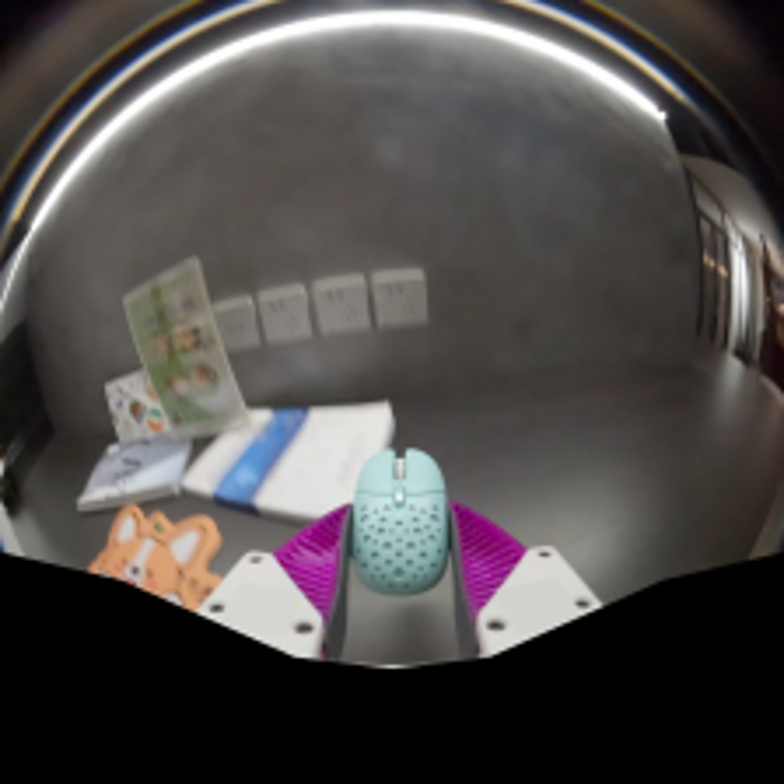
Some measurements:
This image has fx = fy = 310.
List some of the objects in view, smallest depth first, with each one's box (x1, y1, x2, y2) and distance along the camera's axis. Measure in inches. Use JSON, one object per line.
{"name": "white and blue towel", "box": [182, 402, 396, 522], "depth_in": 15.8}
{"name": "white wall socket", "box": [214, 294, 262, 350], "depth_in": 19.7}
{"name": "white wall socket", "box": [312, 273, 371, 336], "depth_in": 19.8}
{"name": "white wall socket", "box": [259, 284, 312, 343], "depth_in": 19.9}
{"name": "white wall socket", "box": [371, 270, 427, 329], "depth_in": 20.0}

